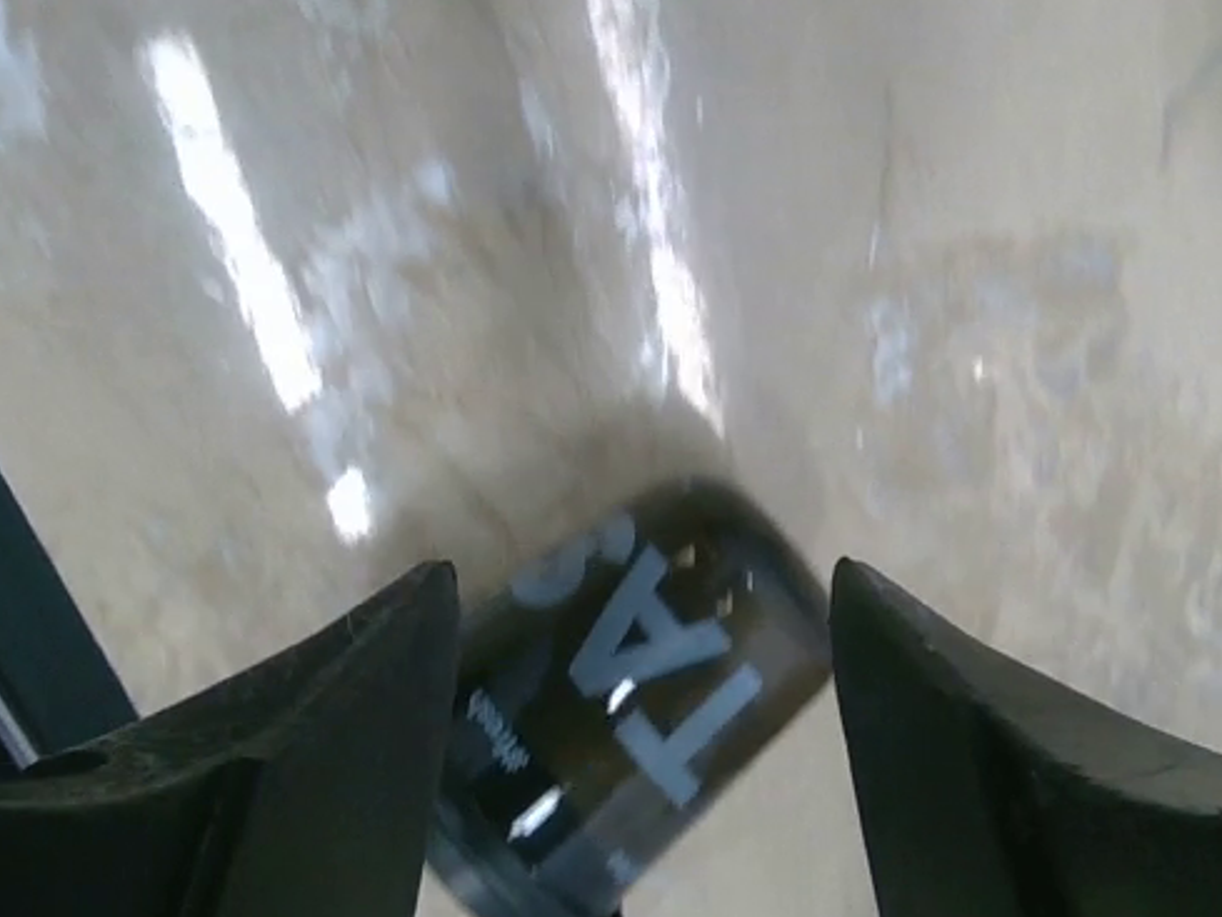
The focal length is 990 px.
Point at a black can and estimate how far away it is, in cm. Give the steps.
Location: (645, 658)
Endpoints: (448, 884), (762, 514)
Size in the image = sqrt((762 - 448)**2 + (884 - 514)**2) = 485 px
Real size ~ 10.3 cm
Distance from the camera = focal length * real size / size in the image = 990 * 10.3 / 485 = 21.0 cm
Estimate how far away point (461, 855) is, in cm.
19.9
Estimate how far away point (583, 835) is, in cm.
20.2
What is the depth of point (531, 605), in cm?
22.2
